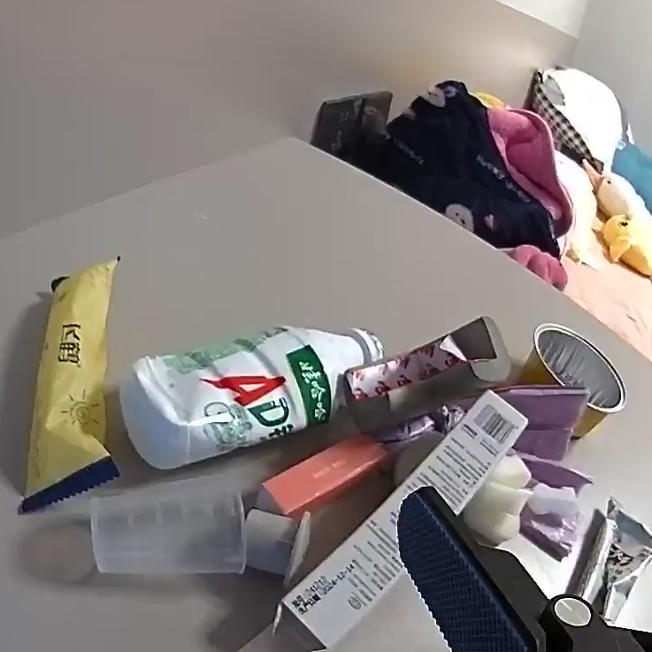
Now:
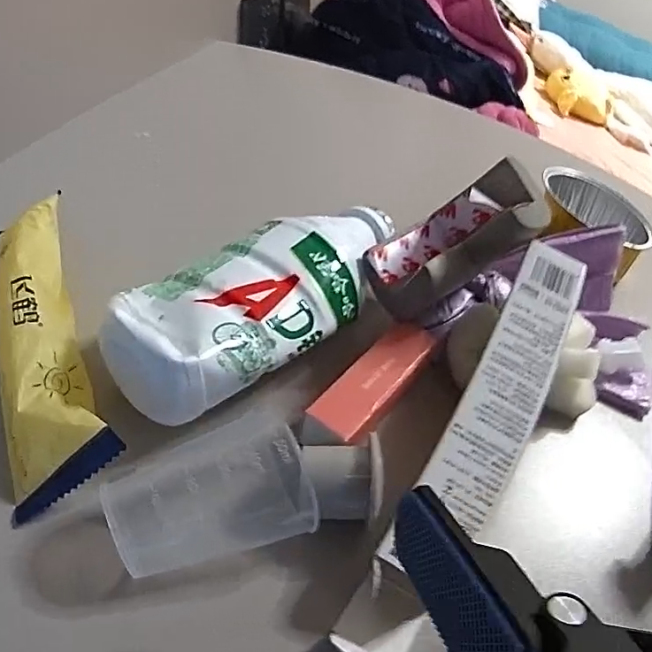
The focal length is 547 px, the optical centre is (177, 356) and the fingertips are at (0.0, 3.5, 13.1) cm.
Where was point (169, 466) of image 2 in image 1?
[146, 497]
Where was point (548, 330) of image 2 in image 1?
[473, 466]
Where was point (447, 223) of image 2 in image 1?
[424, 359]
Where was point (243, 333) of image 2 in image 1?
[228, 413]
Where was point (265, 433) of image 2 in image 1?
[223, 491]
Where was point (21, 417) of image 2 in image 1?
[46, 433]
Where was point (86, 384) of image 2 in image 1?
[102, 420]
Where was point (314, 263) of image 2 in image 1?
[301, 370]
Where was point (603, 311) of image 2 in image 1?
[550, 460]
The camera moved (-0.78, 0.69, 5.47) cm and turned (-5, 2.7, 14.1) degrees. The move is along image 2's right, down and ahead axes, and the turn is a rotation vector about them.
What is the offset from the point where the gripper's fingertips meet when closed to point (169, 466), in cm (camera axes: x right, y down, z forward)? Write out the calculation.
Same point in image 1: (146, 497)
Lens distortion: too large to triangulate
Depth ≈ 18.8 cm
Right of the camera = (x − centre x) × depth / focal length = (169 − 177) × 18.8 / 547 = -0.3 cm
Down from the camera = (y − centre y) × depth / focal length = (466 − 356) × 18.8 / 547 = 3.8 cm
Offset = (right, down, depth) − fingertips = (-0.3, 3.8, 18.8) − (0.0, 3.5, 13.1) = (-0.3, 0.3, 5.7) cm
Between the fingers? no
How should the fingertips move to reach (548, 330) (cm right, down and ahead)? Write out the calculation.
Same point in image 1: (473, 466)
Lens distortion: too large to triangulate
Depth ≈ 16.2 cm
Right of the camera ≈ 13.2 cm
Down from the camera ≈ -0.9 cm
Offset = (right, down, depth) − fingertips = (13.2, -0.9, 16.2) − (0.0, 3.5, 13.1) = (13.2, -4.4, 3.1) cm
Between the fingers? no
